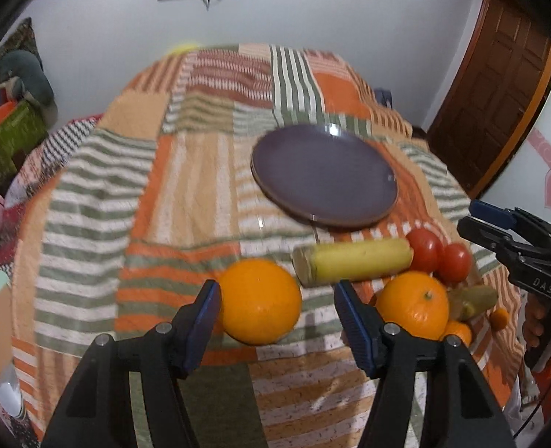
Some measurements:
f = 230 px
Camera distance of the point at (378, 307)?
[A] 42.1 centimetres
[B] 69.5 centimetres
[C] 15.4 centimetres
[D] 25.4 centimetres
C

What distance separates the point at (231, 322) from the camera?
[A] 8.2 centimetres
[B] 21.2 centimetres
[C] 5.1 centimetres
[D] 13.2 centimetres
D

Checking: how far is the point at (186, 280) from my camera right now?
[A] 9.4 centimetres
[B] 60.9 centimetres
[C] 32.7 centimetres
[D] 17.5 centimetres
D

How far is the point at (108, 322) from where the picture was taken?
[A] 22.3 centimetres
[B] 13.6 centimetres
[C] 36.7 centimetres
B

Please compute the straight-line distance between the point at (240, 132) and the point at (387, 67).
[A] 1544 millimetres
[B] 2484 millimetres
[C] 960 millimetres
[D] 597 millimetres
A

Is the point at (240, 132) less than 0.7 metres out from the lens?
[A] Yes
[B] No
A

